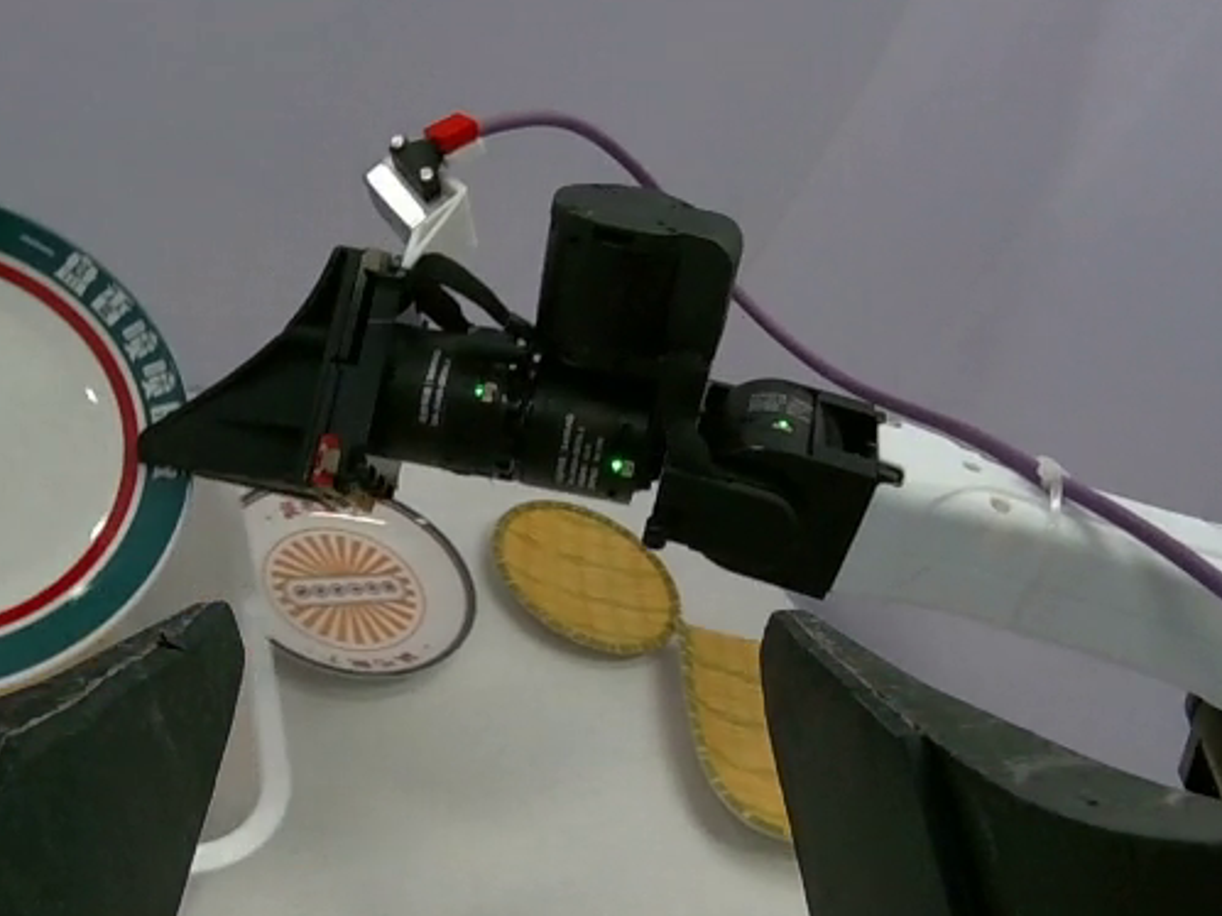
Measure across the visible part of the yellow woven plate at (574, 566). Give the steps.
Physical size ≈ 17.8 cm
Edges: (494, 532), (676, 623)
Size in pixels = √((676 - 494)² + (623 - 532)²) = 203 px
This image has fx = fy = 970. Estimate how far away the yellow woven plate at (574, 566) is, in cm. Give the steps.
Depth = focal length · physical size / size in pixels = 970 · 17.8 / 203 = 85.1 cm
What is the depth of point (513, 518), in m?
0.860
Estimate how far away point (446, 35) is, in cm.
72.5
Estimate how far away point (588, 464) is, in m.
0.373
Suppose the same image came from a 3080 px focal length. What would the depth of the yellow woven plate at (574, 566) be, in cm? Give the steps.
Depth = focal length · physical size / size in pixels = 3080 · 17.8 / 203 = 270.1 cm
